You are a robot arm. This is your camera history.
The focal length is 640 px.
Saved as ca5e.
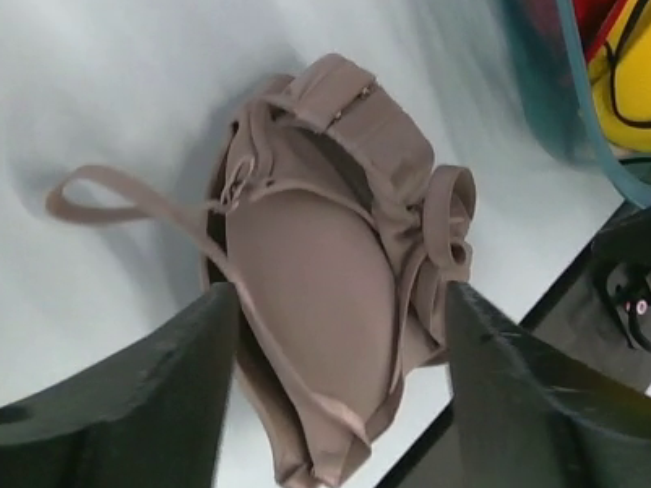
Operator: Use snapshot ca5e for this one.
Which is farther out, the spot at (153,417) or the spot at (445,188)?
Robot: spot at (445,188)
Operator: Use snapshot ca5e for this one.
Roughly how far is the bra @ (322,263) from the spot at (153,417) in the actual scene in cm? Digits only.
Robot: 16.6
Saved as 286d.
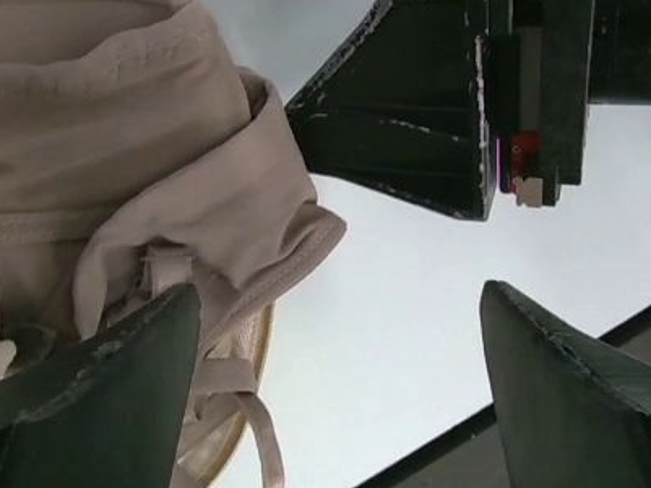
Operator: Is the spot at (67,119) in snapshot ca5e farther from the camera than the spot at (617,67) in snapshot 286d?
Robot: Yes
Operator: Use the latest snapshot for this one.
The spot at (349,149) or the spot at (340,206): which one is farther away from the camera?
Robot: spot at (340,206)
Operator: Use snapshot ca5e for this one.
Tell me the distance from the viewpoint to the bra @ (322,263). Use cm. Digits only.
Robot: 25.1
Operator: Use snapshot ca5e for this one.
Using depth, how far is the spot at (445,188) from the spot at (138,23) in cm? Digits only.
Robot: 14.6
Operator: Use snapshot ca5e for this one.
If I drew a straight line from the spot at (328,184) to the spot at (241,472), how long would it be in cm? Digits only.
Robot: 15.1
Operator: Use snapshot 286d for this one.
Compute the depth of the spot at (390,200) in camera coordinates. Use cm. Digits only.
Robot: 28.6
